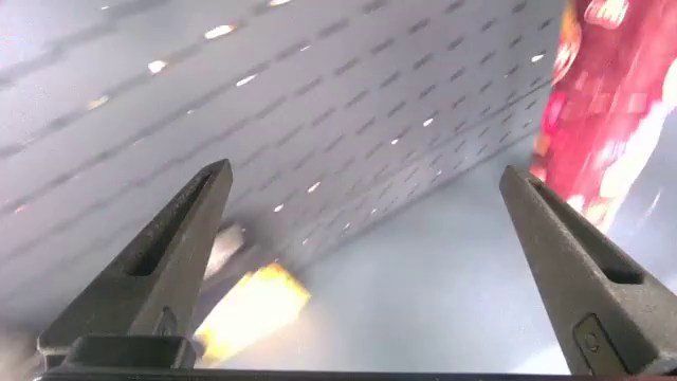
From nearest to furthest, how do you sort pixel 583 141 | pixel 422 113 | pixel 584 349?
pixel 584 349
pixel 583 141
pixel 422 113

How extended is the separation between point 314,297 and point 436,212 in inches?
5.13

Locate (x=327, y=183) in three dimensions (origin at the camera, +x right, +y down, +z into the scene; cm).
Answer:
(-0.7, -0.8, 25.9)

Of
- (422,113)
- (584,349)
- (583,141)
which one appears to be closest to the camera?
(584,349)

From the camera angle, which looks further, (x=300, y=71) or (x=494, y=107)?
(x=494, y=107)

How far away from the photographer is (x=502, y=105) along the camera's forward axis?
283 millimetres

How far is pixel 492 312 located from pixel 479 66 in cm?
17.9

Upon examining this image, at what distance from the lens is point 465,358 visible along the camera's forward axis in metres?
0.241

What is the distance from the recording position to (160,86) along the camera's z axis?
6.95 inches

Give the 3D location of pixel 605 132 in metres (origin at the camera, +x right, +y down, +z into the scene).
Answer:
(0.146, -0.034, 0.186)

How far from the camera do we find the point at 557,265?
93 mm

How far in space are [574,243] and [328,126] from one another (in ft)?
0.530

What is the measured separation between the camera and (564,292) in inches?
3.55

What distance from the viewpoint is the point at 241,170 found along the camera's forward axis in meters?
0.218

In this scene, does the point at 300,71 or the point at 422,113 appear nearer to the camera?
the point at 300,71

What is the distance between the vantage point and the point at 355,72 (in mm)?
207

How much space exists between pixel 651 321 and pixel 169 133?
0.202 meters

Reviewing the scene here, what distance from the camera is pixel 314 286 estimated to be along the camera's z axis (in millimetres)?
298

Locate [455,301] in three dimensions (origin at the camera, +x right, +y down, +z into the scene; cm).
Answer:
(9.1, 8.2, 26.5)

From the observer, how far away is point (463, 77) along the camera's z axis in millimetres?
244

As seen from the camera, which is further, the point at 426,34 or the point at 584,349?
the point at 426,34

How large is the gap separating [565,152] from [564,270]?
14.7 cm

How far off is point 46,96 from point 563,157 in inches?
10.73
